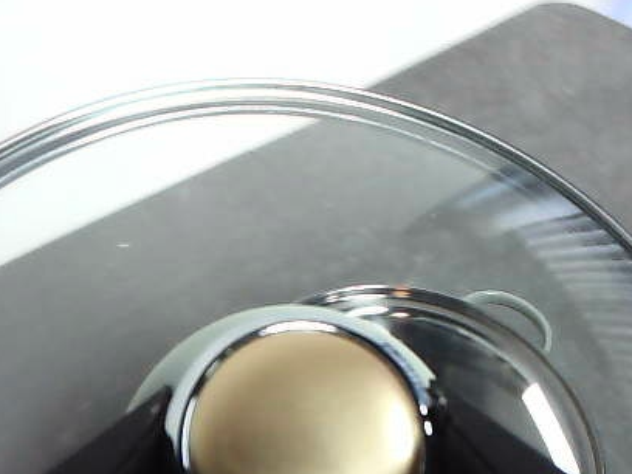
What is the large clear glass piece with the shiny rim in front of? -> A dark grey surface
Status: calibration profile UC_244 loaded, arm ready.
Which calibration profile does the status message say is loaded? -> The loaded calibration profile is UC_244.
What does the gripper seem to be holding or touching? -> The round knob with a gold-coloured top
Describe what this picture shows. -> A close-up of a clear glass lid with a metal rim and a round gold-topped knob, seen over a grey surface with a white area beyond it.
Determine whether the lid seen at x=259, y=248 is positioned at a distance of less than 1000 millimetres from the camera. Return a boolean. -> True
